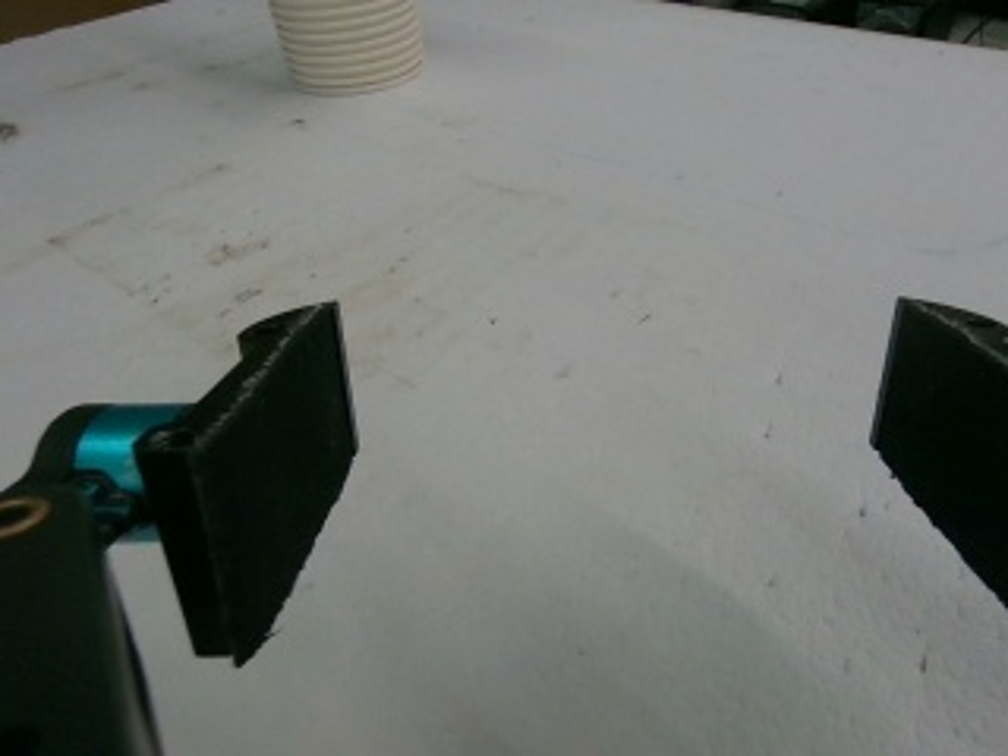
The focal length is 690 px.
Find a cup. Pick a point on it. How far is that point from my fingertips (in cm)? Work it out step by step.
Where the fingertips would meet: pixel (613, 417), depth ≈ 11.2 cm
Cup: pixel (351, 39), depth ≈ 33.2 cm
Forward = object depth − fingertip depth = 33.2 − 11.2 = 22.0 cm
Right of the fingertips ≈ -11.0 cm
Down from the fingertips ≈ -17.1 cm
Straight-line distance = √(forward² + right² + down²) = √(22.0² + (-11.0)² + (-17.1)²) = 30.0 cm
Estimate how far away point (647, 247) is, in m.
0.228
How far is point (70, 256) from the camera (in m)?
0.245
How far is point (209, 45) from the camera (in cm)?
42.5
